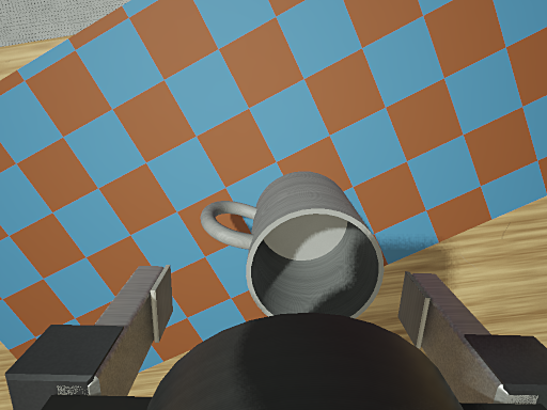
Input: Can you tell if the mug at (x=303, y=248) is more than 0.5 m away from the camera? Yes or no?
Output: No
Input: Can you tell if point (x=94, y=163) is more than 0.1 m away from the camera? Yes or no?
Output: Yes
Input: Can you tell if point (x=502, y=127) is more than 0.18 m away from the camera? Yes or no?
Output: Yes
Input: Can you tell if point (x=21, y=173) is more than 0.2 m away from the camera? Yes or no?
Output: Yes
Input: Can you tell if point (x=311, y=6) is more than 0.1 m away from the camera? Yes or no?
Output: Yes
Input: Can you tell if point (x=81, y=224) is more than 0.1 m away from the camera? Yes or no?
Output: Yes
